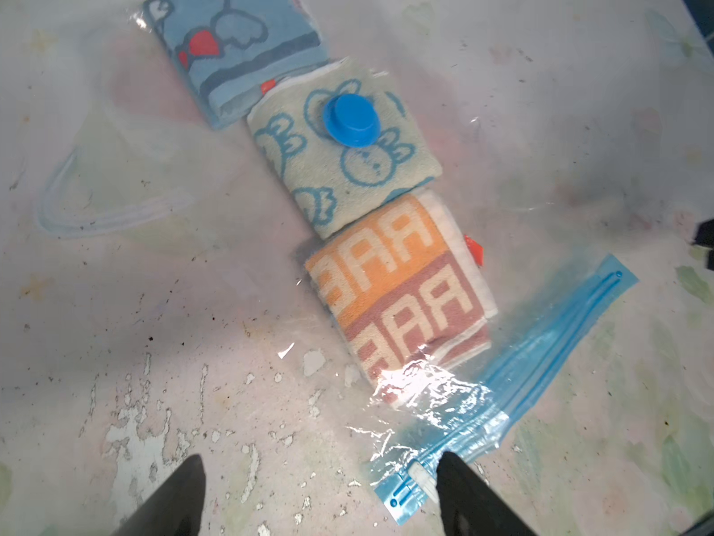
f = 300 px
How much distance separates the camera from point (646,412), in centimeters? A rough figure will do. Approx. 33 centimeters.
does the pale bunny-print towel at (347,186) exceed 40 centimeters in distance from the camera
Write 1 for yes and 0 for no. 0
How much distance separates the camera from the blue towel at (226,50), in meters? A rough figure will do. Approx. 0.28 meters.
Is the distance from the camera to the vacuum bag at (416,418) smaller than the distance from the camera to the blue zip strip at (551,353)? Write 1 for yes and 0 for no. 1
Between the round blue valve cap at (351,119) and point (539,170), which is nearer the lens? The round blue valve cap at (351,119).
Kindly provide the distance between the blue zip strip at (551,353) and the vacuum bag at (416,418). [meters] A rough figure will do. Approx. 0.15 meters.
